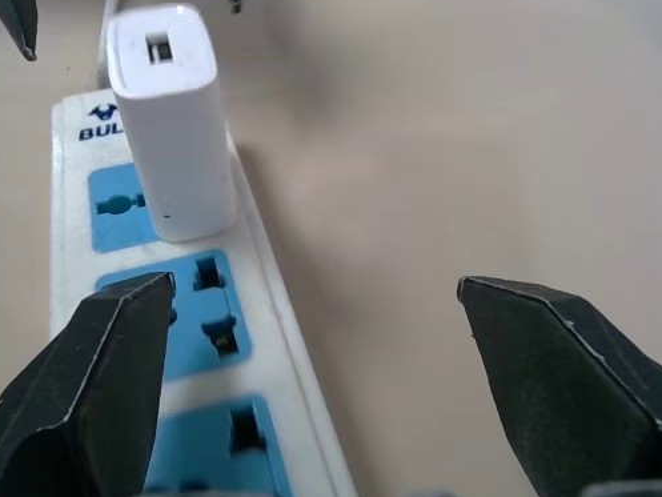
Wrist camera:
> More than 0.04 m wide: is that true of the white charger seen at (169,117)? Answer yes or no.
No
